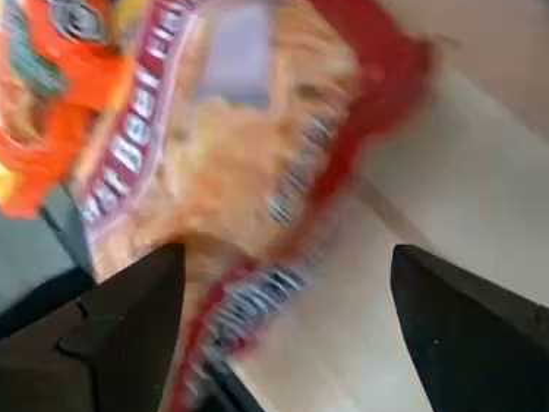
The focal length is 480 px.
### Determine how far the end effector tips are from the red-and-yellow ramen packet near <278, 69>. Use millimetres. Just the number.
44

